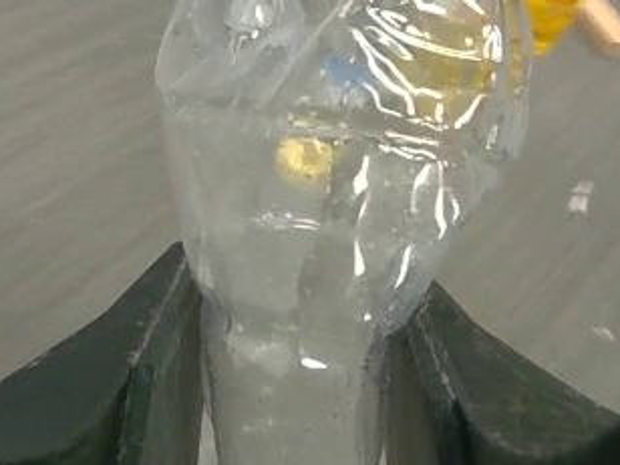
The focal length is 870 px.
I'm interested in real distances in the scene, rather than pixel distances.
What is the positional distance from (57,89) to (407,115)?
13.63 inches

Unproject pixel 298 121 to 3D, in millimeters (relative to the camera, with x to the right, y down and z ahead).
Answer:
(-1, -14, 107)

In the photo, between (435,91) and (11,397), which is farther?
(435,91)

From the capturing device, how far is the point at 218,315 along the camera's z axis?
11.4cm

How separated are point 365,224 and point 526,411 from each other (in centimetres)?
3.5

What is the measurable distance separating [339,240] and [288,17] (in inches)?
1.13

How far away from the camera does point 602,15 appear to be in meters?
0.593

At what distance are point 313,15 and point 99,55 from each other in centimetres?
35.9

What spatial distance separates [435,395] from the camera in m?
0.088

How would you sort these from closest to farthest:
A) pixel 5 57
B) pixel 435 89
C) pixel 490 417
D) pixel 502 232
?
pixel 490 417, pixel 435 89, pixel 5 57, pixel 502 232

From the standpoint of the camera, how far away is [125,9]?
1.541 feet

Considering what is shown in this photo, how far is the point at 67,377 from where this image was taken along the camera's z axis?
3.58 inches

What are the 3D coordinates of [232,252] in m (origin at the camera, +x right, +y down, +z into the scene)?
(-0.010, 0.002, 0.110)

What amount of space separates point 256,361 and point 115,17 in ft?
1.267

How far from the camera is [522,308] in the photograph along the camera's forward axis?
436 millimetres

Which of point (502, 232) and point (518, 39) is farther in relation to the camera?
point (502, 232)

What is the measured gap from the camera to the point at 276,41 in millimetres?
108

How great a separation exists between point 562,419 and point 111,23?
1.387 feet

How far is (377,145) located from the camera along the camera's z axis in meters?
0.107

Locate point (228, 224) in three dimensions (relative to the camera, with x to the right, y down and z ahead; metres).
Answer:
(-0.010, -0.001, 0.110)

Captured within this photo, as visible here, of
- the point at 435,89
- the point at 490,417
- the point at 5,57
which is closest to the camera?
the point at 490,417

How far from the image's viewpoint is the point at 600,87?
1.858ft

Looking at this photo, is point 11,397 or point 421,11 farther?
point 421,11
